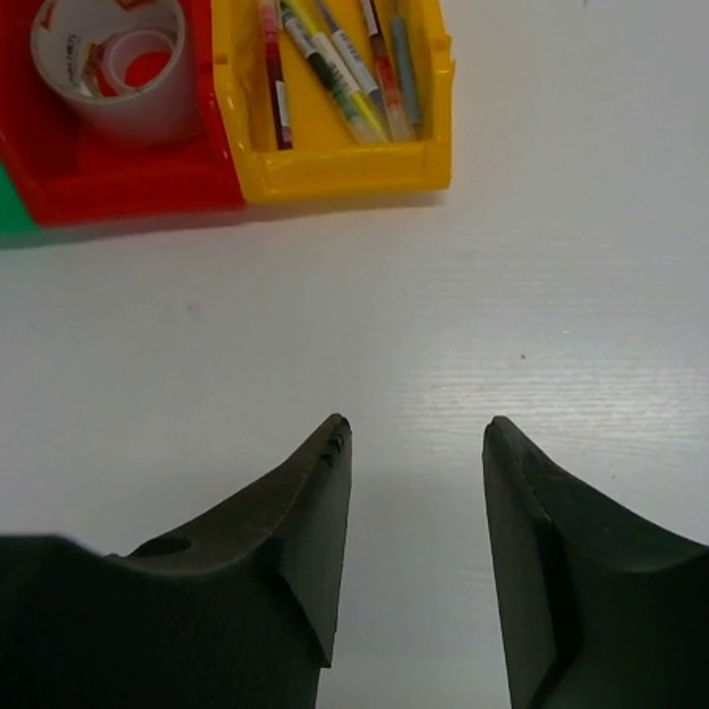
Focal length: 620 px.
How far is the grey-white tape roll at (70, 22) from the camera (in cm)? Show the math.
Actual span ~ 8.2 cm
Opposite edges: (33, 65), (192, 49)
Span in the image = sqrt((192 - 33)**2 + (65 - 49)**2) = 160 px
Distance = focal length * actual span / span in the image = 620 * 8.2 / 160 = 31.8 cm
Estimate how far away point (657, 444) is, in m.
0.355
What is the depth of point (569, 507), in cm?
8.9
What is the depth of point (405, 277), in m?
0.373
